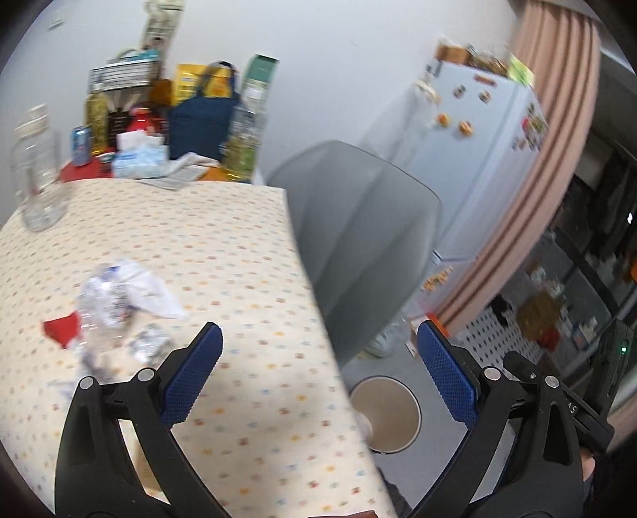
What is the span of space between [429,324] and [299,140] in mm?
1046

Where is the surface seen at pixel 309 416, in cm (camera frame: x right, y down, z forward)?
(-0.9, 17.1, 22.0)

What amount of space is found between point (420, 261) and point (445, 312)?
112.1 cm

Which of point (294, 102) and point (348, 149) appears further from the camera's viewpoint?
point (294, 102)

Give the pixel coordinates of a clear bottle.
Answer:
[38, 175]

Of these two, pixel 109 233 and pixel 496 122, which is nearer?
pixel 109 233

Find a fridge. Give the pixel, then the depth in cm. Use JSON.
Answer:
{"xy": [477, 159], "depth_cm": 76.2}

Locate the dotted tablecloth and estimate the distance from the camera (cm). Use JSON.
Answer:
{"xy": [238, 259], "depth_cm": 36.8}

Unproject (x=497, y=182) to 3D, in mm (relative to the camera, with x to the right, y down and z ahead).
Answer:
(724, -296, 769)

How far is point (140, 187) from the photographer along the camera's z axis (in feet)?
1.367

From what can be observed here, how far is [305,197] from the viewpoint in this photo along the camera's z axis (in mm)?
652

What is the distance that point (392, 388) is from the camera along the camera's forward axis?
64.2 cm

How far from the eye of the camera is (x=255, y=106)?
1.597 feet

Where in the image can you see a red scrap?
(61, 330)

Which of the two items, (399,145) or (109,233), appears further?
(399,145)

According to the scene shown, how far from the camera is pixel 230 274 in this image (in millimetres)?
339

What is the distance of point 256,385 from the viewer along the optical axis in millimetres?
230

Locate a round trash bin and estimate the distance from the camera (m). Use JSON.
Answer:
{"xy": [386, 414], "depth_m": 0.676}

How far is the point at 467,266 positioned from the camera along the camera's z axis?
1193mm

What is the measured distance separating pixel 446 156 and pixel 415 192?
1.771 feet

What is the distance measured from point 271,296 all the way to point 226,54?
0.893m

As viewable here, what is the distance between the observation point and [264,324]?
0.970 feet
